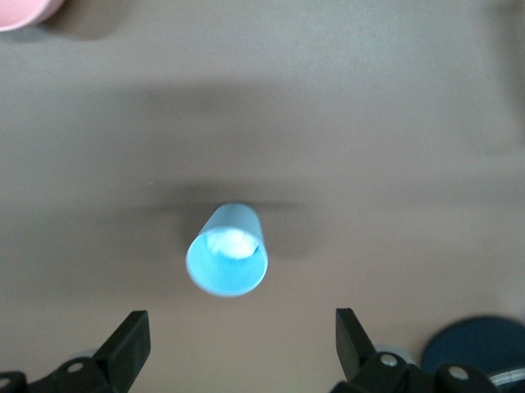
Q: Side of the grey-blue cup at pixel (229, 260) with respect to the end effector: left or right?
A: With the gripper as reference, the grey-blue cup at pixel (229, 260) sits to the left.
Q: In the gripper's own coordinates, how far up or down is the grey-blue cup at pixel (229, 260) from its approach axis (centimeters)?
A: The up/down offset of the grey-blue cup at pixel (229, 260) from the tool axis, in the gripper frame, is 3.3 cm down.
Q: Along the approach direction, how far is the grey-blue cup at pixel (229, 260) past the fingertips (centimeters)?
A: Ignoring sideways offset, the grey-blue cup at pixel (229, 260) is ahead of the fingertips along the tool axis by 19.1 cm.
